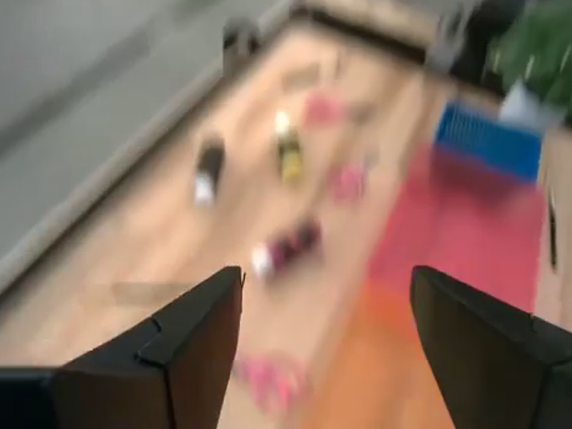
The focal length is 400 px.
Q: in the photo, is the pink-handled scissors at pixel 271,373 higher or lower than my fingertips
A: The pink-handled scissors at pixel 271,373 is lower in the photo.
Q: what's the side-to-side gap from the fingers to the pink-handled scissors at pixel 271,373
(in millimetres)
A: About 34 millimetres left, I think.
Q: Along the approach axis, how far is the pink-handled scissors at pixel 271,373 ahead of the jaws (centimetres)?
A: Roughly 24.7 centimetres.
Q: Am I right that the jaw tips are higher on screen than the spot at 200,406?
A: Yes.
